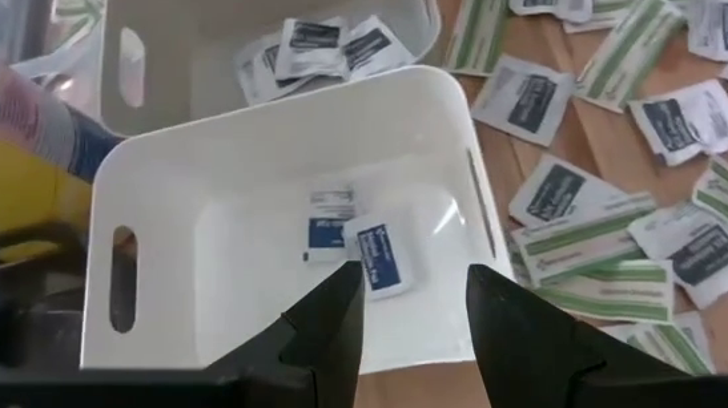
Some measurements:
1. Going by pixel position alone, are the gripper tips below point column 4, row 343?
no
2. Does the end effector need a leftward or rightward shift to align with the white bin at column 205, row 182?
left
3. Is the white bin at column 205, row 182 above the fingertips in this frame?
yes
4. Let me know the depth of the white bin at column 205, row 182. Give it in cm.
27.3
